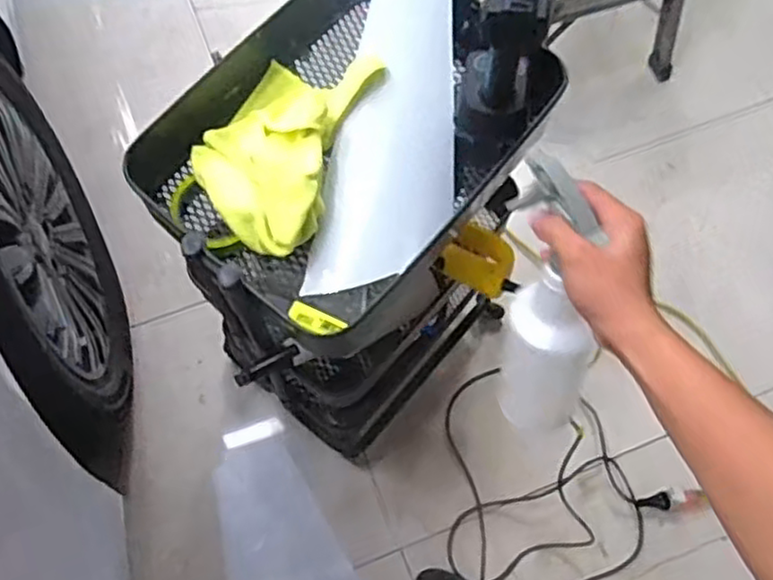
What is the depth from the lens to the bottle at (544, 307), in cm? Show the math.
Edges: (558, 161), (544, 431)
True span parallel to the image plane ≈ 24.2 cm
Span in the image = √((558 − 544)² + (431 − 161)²) = 270 px
Focal length ≈ 700 px
Distance from the camera = focal length × true span ÷ span in the image = 700 × 24.2 ÷ 270 = 62.7 cm
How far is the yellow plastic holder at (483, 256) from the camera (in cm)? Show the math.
Edges: (448, 243), (509, 276)
True span parallel to the image plane ≈ 8.6 cm
Span in the image = √((509 − 448)² + (276 − 243)²) = 69 px
Distance from the camera = focal length × true span ÷ span in the image = 700 × 8.6 ÷ 69 = 87.2 cm
